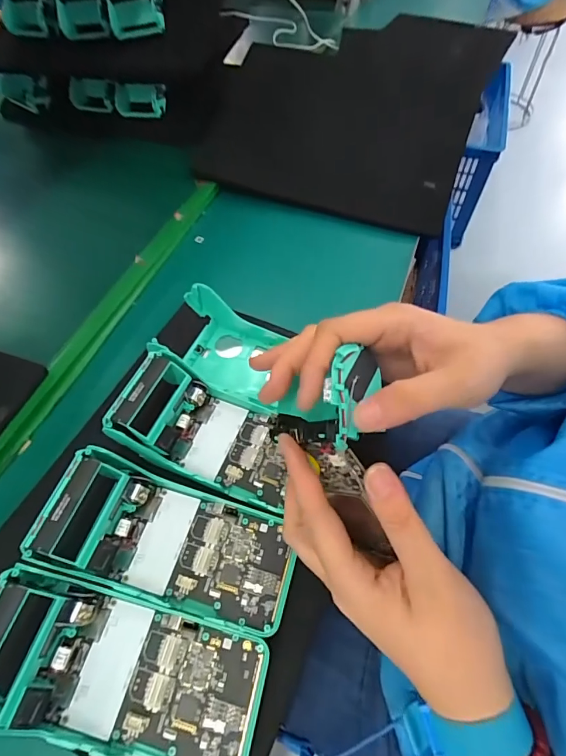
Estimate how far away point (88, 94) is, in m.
0.586
